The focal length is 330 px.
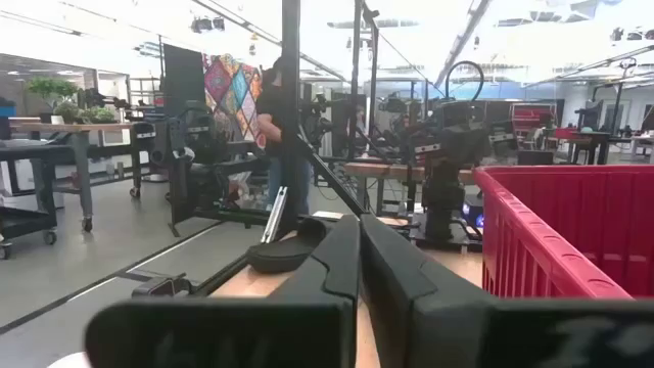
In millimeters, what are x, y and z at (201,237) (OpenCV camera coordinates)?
(-1169, 489, 3062)

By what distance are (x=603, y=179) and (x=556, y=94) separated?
598.7 centimetres

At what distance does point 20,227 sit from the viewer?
2.908m

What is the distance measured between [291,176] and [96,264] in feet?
7.958

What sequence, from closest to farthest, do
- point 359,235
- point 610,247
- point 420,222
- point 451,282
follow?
1. point 451,282
2. point 359,235
3. point 610,247
4. point 420,222

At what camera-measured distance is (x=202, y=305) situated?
0.117ft

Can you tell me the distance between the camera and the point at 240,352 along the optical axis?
36 mm

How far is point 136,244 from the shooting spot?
2852mm

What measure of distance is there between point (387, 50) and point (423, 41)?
639 mm

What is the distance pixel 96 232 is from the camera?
124.03 inches

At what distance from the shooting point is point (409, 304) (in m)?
0.065

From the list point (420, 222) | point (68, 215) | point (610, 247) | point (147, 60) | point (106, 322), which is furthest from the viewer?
point (147, 60)

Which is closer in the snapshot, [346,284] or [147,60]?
[346,284]

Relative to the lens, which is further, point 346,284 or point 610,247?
point 610,247

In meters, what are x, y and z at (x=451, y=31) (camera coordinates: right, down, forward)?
(1.978, -2.482, 5.375)

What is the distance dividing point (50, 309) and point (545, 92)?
21.520 feet

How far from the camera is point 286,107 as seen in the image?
0.801 m

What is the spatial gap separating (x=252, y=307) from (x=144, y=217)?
162.67 inches

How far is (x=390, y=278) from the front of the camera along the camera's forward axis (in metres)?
0.076

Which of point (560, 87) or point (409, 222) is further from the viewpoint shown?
point (560, 87)

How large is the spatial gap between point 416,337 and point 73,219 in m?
4.442

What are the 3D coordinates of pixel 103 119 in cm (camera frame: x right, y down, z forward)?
(-209.9, -60.9, 308.2)

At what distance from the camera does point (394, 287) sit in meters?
0.074
